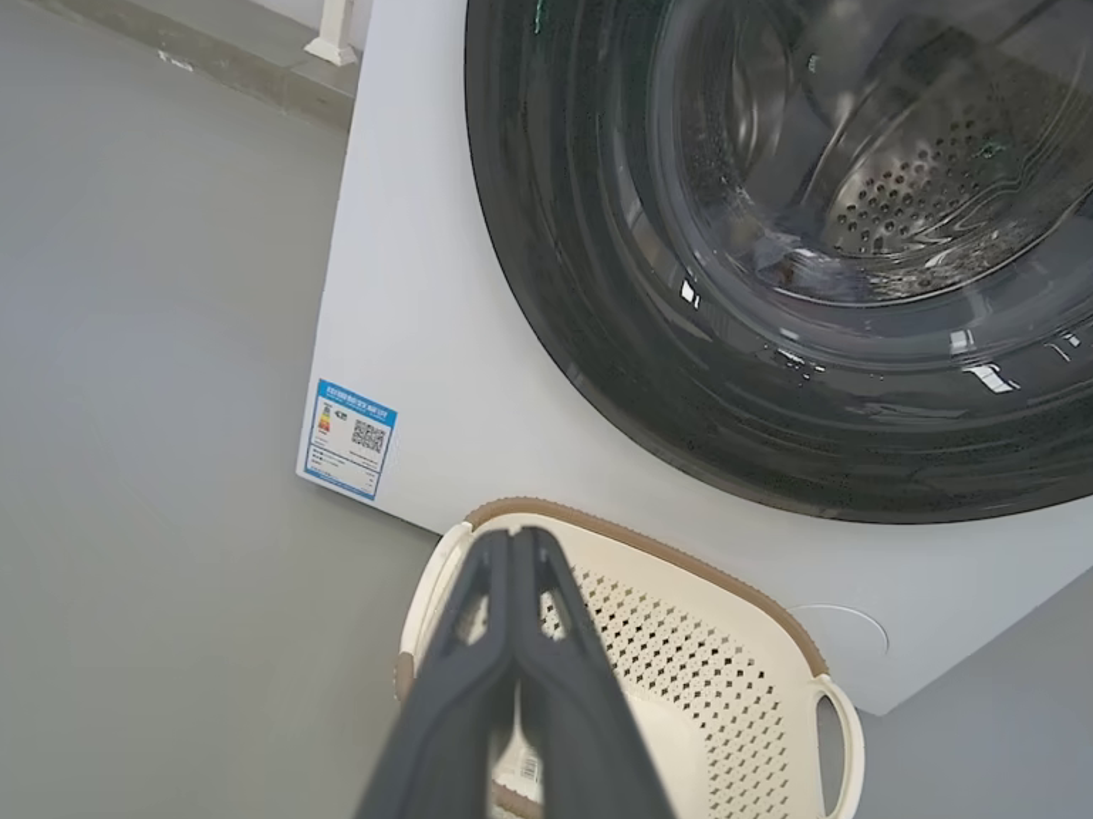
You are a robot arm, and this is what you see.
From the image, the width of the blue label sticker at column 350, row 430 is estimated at 6.6 cm.
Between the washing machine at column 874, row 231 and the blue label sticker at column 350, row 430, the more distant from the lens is the blue label sticker.
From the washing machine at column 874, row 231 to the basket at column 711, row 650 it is 32.4 cm.
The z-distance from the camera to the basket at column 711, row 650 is 53.7 cm.
